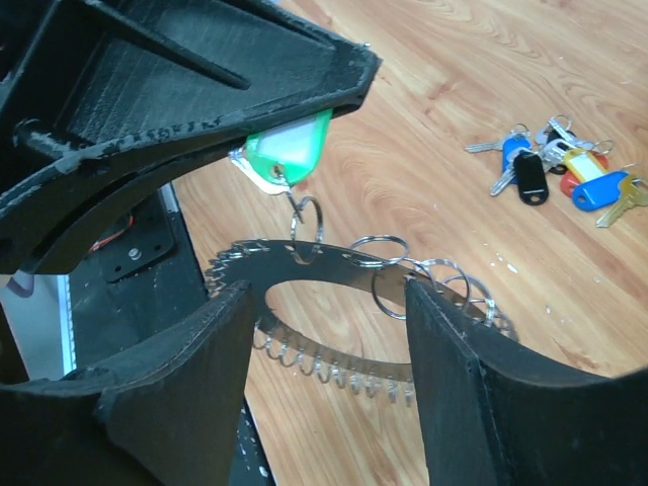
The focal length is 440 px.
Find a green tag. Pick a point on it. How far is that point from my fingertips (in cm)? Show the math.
Where the fingertips would meet: pixel (313, 293), depth: about 14.9 cm
Green tag: pixel (282, 149), depth: about 12.4 cm
Ahead = object depth - fingertip depth = 12.4 - 14.9 = -2.5 cm
Right of the fingertips: about -0.8 cm
Down from the fingertips: about -4.4 cm
Straight-line distance = sqrt(ahead^2 + right^2 + down^2) = sqrt((-2.5)^2 + (-0.8)^2 + (-4.4)^2) = 5.1 cm
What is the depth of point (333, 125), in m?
0.444
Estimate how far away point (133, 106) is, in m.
0.120
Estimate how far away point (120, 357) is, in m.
0.085
